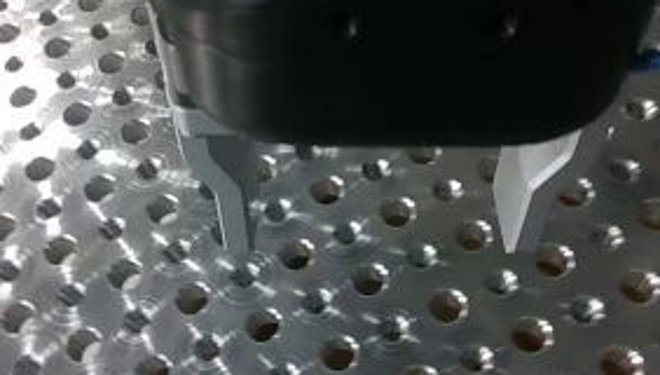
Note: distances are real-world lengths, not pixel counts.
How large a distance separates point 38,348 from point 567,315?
13.0 centimetres

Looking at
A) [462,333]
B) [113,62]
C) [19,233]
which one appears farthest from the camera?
[113,62]

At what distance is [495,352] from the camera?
0.165 meters

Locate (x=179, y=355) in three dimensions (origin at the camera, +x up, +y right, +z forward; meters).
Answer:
(-0.041, -0.037, 0.173)

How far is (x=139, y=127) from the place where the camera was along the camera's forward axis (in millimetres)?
208

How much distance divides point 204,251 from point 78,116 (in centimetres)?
6.3

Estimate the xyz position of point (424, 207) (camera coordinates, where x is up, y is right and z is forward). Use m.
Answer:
(-0.005, 0.025, 0.185)

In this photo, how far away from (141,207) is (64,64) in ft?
0.199

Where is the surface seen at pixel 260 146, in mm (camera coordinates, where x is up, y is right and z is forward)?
(11, -19, 198)

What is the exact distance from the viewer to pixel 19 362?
0.579 feet

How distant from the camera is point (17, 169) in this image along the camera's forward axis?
0.205 metres

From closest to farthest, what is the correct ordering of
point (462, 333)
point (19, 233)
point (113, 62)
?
point (462, 333), point (19, 233), point (113, 62)

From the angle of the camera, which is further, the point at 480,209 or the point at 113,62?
the point at 113,62

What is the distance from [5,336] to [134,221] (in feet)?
0.140

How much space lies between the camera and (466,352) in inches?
6.54

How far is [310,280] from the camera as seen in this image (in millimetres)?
179

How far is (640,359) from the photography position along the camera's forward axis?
0.527ft

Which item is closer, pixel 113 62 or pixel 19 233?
pixel 19 233

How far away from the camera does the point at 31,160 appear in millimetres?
206

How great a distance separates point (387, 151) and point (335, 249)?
0.032 metres

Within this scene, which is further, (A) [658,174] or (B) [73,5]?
(B) [73,5]

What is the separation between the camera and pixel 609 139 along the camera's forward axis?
0.189 meters
